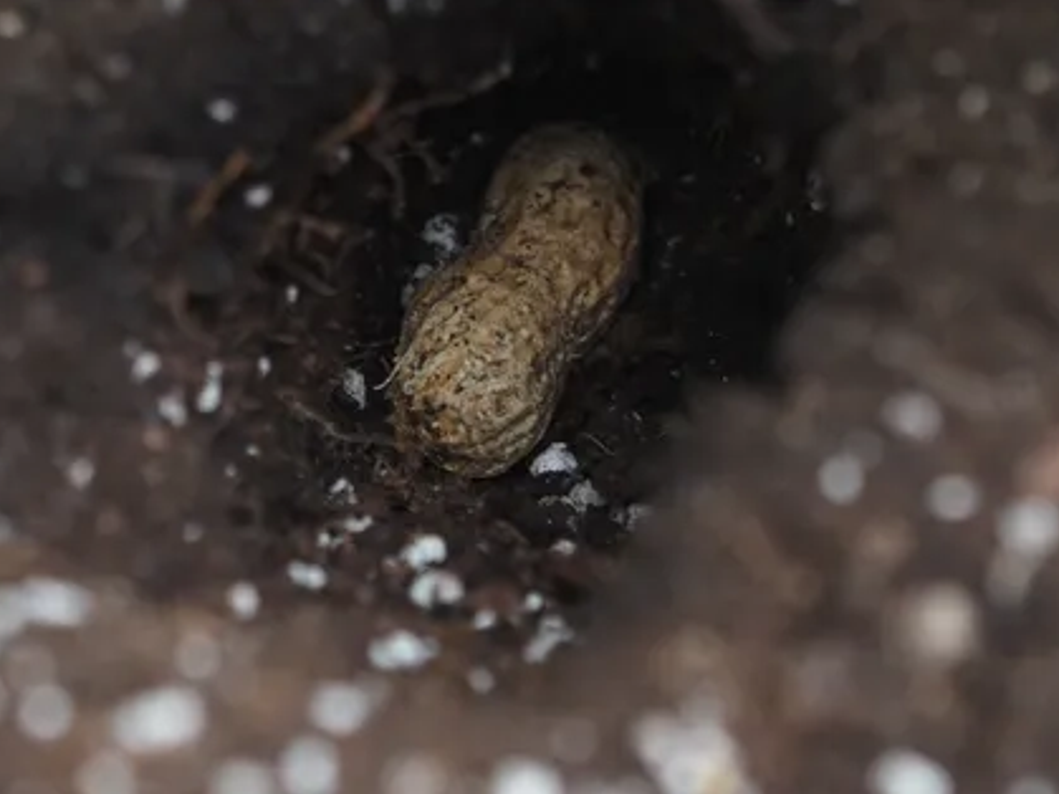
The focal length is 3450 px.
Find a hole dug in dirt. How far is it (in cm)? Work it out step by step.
Position in the image: (612, 398)
Edges: (296, 582), (741, 29)
Size in pixels = sqrt((741 - 296)**2 + (582 - 29)**2) = 710 px
Actual size ~ 7.7 cm
Distance = focal length * actual size / size in pixels = 3450 * 7.7 / 710 = 37.4 cm
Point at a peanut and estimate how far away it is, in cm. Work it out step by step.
Position in the image: (519, 302)
Edges: (433, 461), (607, 135)
Size in pixels = sqrt((607 - 433)**2 + (461 - 135)**2) = 370 px
Actual size ~ 4.1 cm
Distance = focal length * actual size / size in pixels = 3450 * 4.1 / 370 = 38.2 cm
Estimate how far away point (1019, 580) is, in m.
0.285
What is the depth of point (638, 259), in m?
0.399
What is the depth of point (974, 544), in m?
0.285
